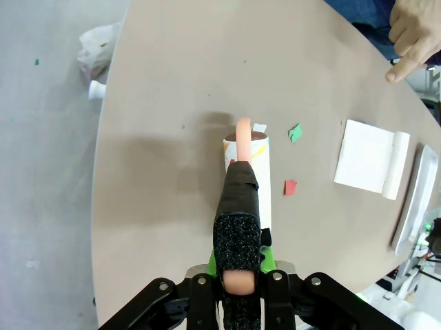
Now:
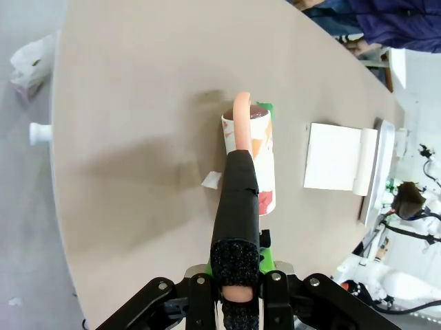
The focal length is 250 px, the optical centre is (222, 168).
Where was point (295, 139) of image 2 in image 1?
[328, 130]
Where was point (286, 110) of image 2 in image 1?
[321, 98]
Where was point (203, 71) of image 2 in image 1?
[245, 43]
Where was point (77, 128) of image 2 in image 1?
[133, 60]
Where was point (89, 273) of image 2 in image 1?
[109, 188]
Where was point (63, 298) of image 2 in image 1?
[82, 272]
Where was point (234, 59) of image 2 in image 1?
[274, 40]
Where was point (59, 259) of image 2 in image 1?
[88, 234]
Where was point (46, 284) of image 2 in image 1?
[69, 256]
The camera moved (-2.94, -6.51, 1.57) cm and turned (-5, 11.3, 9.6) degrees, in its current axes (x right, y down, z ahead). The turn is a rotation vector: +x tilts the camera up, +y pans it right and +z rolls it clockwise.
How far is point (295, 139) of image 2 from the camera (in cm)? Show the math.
In image 1: (328, 130)
Lens distortion: too large to triangulate
Depth by eye ~ 33.7 cm
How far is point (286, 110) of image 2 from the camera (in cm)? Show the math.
In image 1: (321, 98)
Lens distortion: too large to triangulate
Depth by eye ~ 30.9 cm
